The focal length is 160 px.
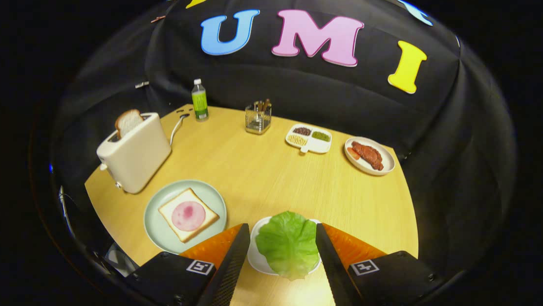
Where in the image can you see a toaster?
(136, 152)

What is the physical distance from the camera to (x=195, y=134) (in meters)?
0.573

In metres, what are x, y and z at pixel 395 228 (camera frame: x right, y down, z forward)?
(0.296, 0.205, 0.257)

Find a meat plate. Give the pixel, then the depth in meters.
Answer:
(369,155), 0.460 meters

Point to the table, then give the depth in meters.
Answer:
(273,176), 0.411 meters

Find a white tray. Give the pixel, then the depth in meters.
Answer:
(256, 262), 0.217 meters

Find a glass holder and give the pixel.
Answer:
(258, 118)

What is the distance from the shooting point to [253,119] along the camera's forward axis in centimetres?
56.6

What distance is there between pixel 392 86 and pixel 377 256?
0.701 metres

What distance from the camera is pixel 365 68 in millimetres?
463

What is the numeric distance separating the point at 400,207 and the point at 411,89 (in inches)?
21.96

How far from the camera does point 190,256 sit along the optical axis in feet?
0.246

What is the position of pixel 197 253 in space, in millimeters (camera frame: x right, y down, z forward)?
(-54, 77, 81)

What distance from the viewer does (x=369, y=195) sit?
0.351 metres

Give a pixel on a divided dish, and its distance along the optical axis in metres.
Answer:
(309, 138), 0.539 metres

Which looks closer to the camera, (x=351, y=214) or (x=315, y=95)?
(x=351, y=214)

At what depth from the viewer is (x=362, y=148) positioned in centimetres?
49.3

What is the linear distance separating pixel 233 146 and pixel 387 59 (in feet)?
2.316

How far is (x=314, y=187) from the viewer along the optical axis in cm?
38.2

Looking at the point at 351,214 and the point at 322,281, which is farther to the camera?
the point at 351,214

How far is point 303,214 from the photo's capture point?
31.6 cm

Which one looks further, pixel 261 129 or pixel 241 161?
pixel 261 129

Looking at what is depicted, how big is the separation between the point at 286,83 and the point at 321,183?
0.497 metres
